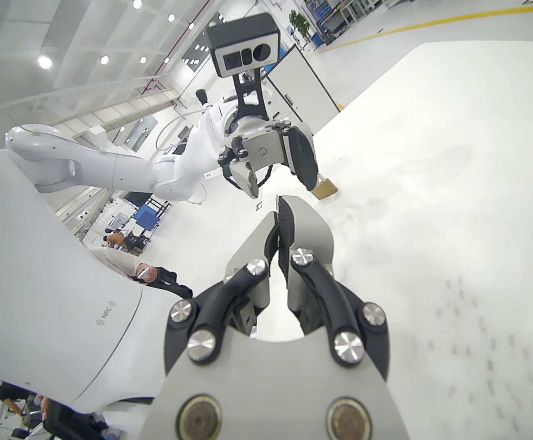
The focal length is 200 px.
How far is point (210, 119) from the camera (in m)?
0.343
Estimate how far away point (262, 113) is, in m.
0.271
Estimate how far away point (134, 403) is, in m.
0.291
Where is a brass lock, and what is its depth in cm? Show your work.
Position in the image: (325, 187)
Endpoints: (315, 196), (330, 180)
Size in the image = √((330 − 315)² + (196 − 180)²) = 22 px
Physical size ≈ 4.1 cm
Depth = focal length × physical size / size in the image = 200 × 4.1 / 22 = 37.3 cm
